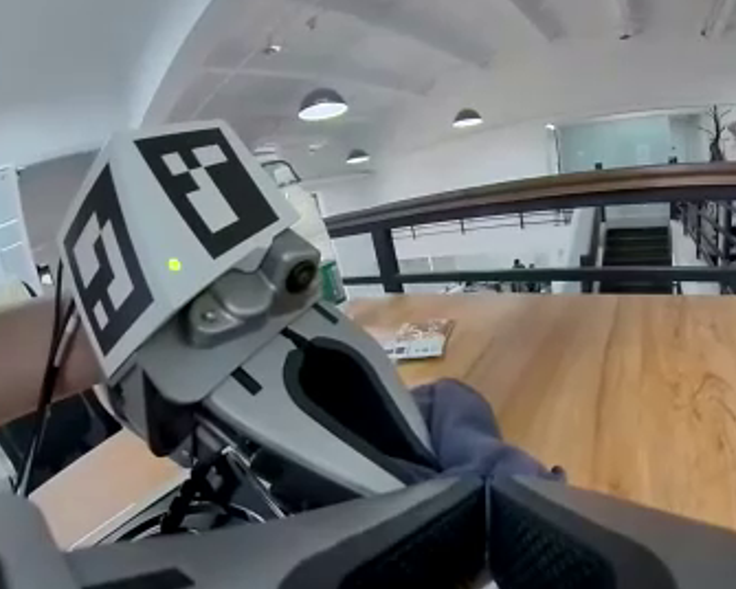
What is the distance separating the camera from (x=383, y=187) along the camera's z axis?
271.86 inches

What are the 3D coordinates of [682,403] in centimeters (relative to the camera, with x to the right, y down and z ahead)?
(29.9, 11.1, 21.5)

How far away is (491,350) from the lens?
1.491ft

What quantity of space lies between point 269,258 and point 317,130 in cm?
677.6

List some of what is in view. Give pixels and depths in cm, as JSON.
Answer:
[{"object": "cloth", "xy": [464, 420], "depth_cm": 16.8}]

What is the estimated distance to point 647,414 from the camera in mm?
227

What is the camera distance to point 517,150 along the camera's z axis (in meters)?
5.249

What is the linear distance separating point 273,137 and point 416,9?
3.185 metres

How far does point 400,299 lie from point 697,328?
2.116 ft

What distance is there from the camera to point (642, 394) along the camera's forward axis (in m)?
0.253

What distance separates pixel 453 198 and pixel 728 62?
583.2 centimetres

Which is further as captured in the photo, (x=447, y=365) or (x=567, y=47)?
(x=567, y=47)

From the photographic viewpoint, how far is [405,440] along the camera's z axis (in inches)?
6.16

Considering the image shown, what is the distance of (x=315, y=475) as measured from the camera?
0.125 m

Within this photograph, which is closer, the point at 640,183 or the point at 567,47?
the point at 640,183

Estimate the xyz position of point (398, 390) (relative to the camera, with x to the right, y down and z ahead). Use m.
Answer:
(0.015, 0.052, 0.179)

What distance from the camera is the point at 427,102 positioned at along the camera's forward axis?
587.6 centimetres

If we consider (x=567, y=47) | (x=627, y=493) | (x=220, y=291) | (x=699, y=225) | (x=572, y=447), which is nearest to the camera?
(x=220, y=291)
